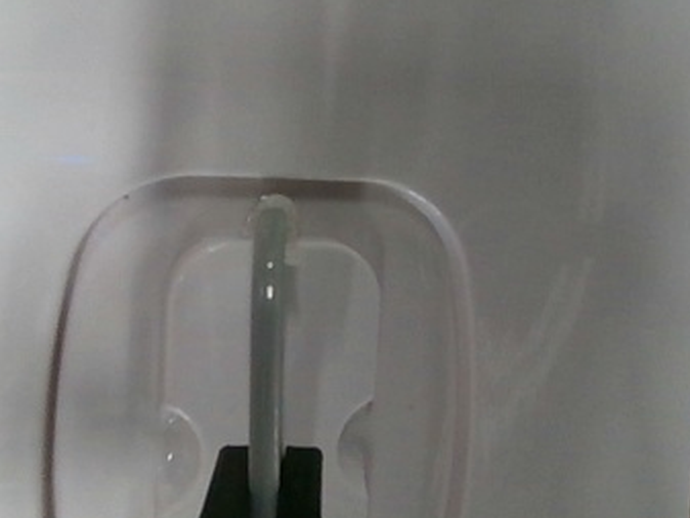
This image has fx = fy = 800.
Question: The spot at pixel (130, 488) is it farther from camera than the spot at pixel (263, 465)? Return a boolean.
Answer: True

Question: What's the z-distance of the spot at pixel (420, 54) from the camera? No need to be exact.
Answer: The camera sees the spot at pixel (420, 54) at a depth of 20 cm.

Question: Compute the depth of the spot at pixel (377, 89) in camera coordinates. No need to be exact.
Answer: The range from the camera to the spot at pixel (377, 89) is 20 cm.

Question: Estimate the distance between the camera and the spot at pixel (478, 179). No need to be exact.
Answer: From the lens, the spot at pixel (478, 179) is about 21 cm away.

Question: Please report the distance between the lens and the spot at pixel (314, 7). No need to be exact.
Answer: By my estimate, the spot at pixel (314, 7) is 19 cm from the camera.

